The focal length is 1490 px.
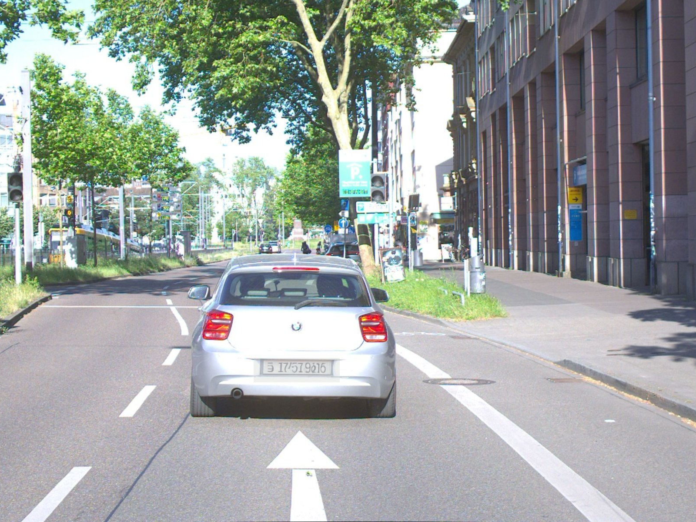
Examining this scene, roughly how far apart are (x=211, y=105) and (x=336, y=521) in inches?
2555

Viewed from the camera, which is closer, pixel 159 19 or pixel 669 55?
pixel 669 55

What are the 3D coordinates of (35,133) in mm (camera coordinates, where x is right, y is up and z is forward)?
(-12228, 4944, 58173)

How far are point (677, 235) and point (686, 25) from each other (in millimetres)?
4721

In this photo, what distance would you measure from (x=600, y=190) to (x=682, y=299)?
18.0 meters

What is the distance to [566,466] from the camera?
410 inches

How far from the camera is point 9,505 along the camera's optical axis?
8.71 metres

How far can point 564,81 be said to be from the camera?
54319 millimetres

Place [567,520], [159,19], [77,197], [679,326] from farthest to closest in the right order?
[77,197] → [159,19] → [679,326] → [567,520]

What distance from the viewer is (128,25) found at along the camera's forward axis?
47.1 meters

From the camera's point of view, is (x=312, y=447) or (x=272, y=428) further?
(x=272, y=428)

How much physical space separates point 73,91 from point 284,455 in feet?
159

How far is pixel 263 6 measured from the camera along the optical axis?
57409mm

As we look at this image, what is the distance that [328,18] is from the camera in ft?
192

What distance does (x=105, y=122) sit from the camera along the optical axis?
219ft

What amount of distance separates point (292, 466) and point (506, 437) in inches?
91.2

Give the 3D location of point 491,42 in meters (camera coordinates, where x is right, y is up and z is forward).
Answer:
(7.57, 11.46, 78.69)

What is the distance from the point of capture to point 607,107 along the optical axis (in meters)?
43.1

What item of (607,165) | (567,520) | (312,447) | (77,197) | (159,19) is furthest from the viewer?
(77,197)

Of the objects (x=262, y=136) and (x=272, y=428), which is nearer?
(x=272, y=428)

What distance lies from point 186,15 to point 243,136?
1978cm

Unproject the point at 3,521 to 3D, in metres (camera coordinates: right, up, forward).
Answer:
(-1.87, -1.41, 8.10)

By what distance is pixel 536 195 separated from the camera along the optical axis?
209 feet
